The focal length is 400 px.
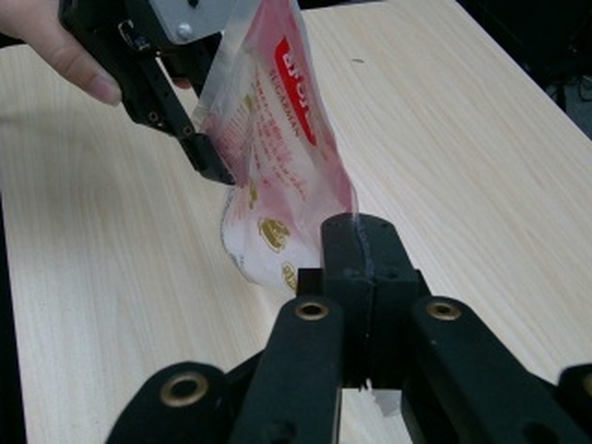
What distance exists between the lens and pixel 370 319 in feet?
0.267

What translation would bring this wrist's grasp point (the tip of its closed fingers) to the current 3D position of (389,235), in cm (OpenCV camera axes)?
(0.8, -0.5, -1.1)

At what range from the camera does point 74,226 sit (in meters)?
0.330

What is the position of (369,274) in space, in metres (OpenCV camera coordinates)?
(0.015, 0.011, 0.082)

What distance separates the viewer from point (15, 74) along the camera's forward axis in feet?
1.333

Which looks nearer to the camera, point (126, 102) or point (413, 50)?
point (126, 102)

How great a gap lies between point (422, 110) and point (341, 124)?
10.2 cm

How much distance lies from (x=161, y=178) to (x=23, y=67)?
19.8 centimetres

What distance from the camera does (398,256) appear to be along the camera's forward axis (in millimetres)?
89

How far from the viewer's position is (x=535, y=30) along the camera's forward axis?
4.223 ft

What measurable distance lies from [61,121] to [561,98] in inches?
63.45

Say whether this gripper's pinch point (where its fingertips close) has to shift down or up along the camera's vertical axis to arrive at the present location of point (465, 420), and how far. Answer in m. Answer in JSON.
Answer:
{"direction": "down", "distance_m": 0.018}

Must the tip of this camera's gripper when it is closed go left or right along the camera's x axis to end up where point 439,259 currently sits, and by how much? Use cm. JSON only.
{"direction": "right", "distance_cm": 11.2}

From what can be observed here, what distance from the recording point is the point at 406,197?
380 mm

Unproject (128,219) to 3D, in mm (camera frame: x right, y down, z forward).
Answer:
(-137, -2, 338)

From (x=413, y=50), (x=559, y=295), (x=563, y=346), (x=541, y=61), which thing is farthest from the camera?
(x=541, y=61)

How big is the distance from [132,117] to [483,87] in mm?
421

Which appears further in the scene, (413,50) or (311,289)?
(413,50)

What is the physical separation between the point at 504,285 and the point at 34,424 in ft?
1.192

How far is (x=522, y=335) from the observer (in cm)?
32.0

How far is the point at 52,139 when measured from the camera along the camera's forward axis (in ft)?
1.219

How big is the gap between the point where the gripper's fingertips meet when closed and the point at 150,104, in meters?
0.166

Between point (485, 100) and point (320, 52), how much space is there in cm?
20.5

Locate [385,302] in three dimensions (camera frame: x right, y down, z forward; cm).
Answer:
(1.8, 1.6, 7.9)

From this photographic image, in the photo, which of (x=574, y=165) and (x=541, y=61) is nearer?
(x=574, y=165)

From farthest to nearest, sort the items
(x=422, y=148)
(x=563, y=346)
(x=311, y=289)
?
(x=422, y=148) > (x=563, y=346) > (x=311, y=289)

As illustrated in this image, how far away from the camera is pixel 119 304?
0.991 feet
